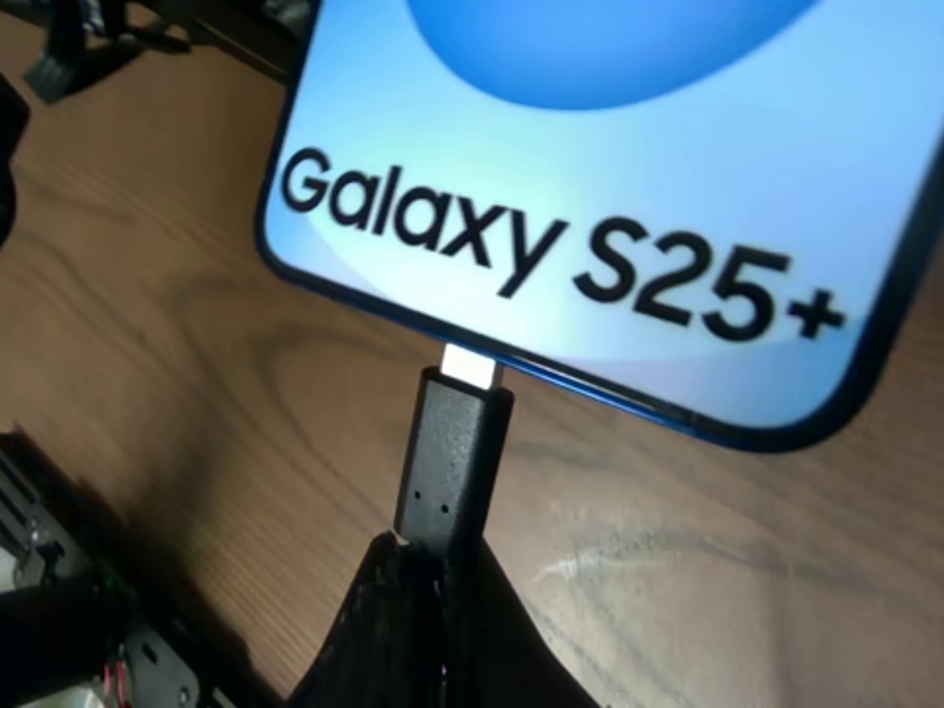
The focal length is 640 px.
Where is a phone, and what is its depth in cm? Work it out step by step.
Position in the image: (624, 187)
Edge pixels: (258, 225), (939, 225)
Size in pixels = 939 - 258 = 681 px
Physical size ~ 7.6 cm
Distance = focal length * physical size / size in pixels = 640 * 7.6 / 681 = 7.1 cm
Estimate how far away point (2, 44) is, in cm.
54.6
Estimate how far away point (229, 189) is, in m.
0.385
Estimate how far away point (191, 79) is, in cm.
41.2
